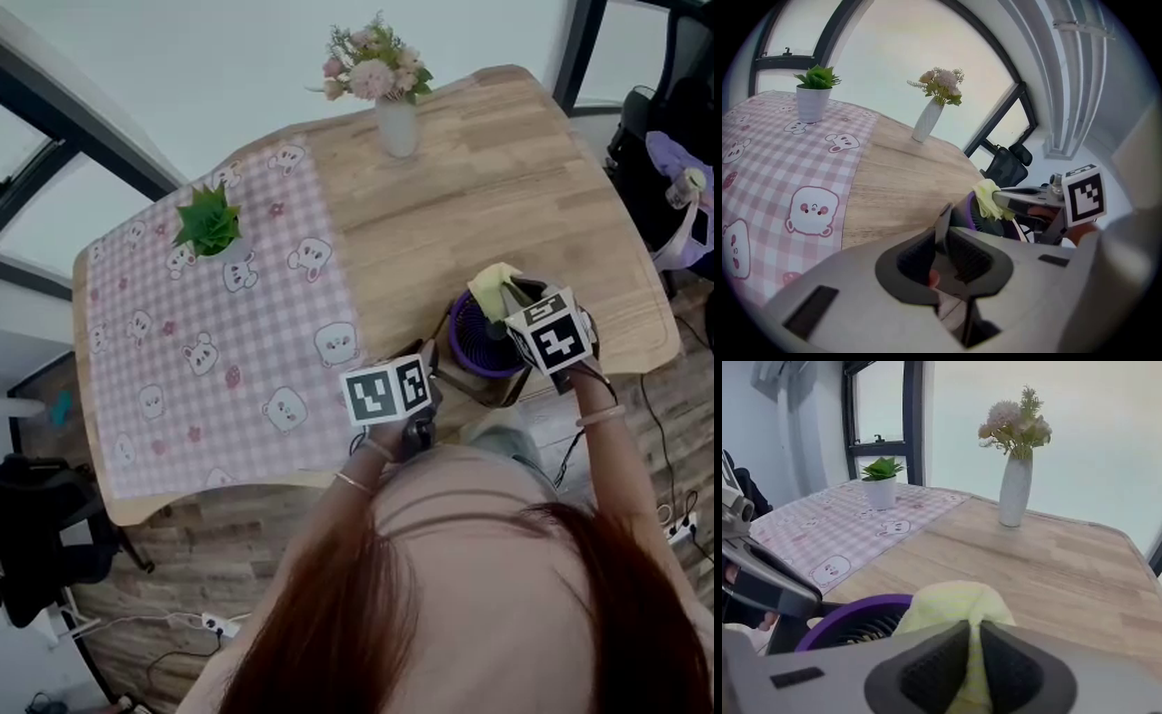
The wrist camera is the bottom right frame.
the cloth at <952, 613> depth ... 0.12 m.
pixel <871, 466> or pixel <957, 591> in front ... Pixel <957, 591>.
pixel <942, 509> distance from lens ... 0.53 m.
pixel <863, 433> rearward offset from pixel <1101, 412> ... 1.02 m.
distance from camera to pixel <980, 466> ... 1.00 m.
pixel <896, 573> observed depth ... 0.29 m.
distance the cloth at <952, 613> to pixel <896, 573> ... 0.19 m.
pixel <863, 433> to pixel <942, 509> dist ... 1.54 m.
